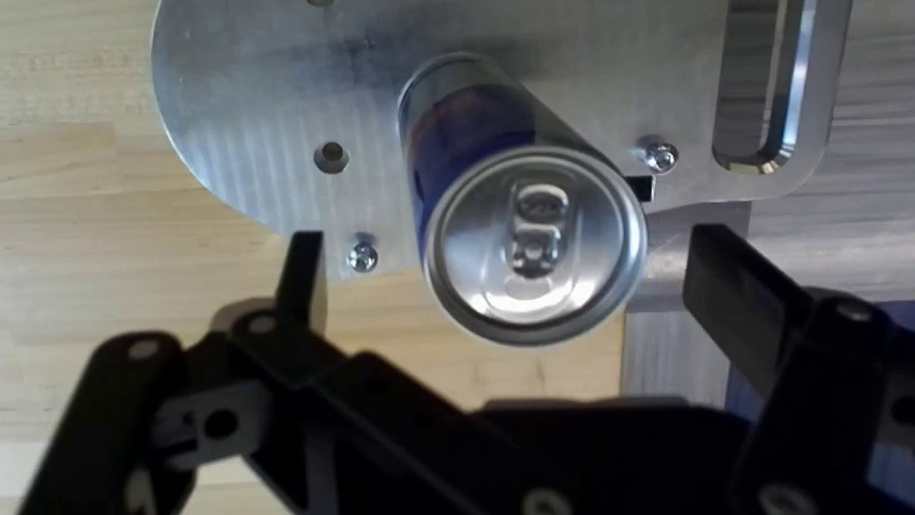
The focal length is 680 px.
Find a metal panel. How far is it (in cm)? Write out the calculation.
Position in the image: (336, 73)
Edge pixels: (153, 64), (837, 64)
Size in the image = 837 - 153 = 684 px
Physical size ≈ 27.9 cm
Depth = focal length * physical size / size in the image = 680 * 27.9 / 684 = 27.7 cm
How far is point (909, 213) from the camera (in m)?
1.057
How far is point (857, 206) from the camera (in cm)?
104.8
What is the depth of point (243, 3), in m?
0.266
